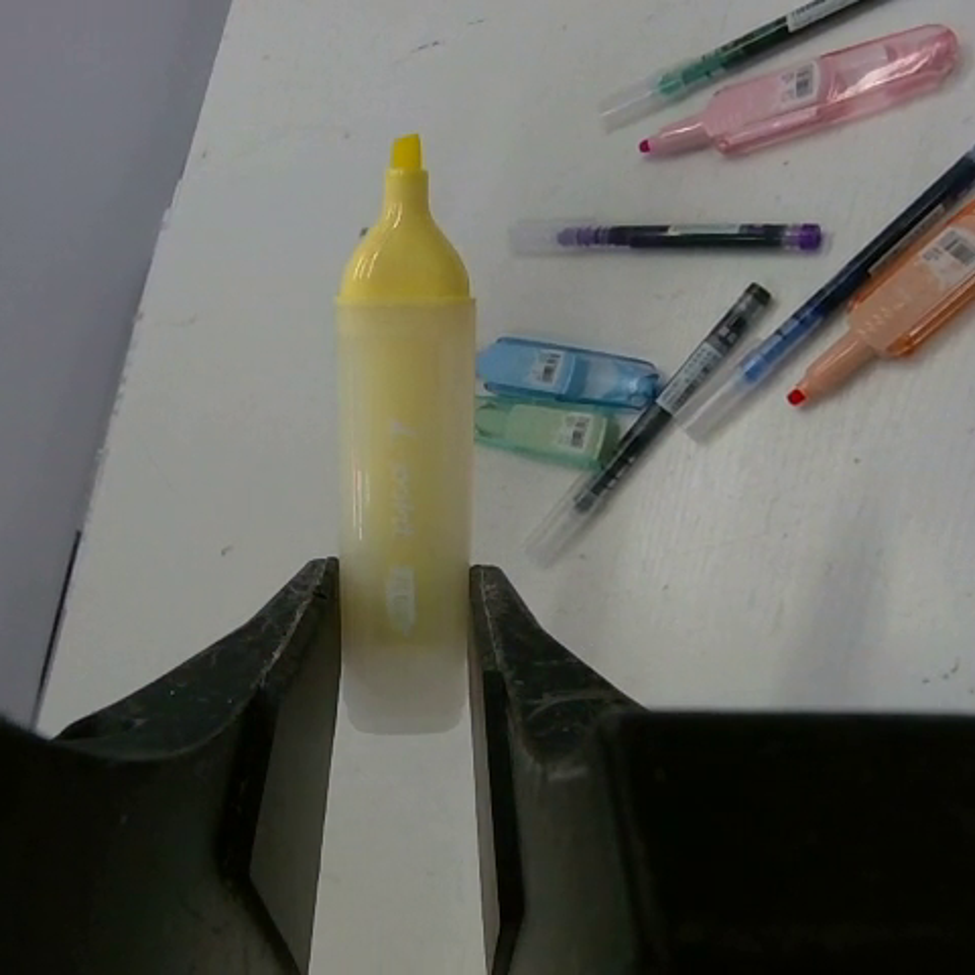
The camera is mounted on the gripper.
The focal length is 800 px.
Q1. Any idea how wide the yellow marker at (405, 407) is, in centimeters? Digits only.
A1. 2.3

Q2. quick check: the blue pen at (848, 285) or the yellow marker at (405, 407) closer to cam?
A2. yellow marker

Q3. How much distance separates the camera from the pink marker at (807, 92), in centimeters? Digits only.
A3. 29.7

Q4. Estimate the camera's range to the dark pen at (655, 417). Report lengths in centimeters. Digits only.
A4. 31.9

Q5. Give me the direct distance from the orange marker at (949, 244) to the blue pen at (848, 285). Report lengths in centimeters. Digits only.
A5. 3.3

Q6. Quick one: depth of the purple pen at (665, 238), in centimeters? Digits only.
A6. 33.0

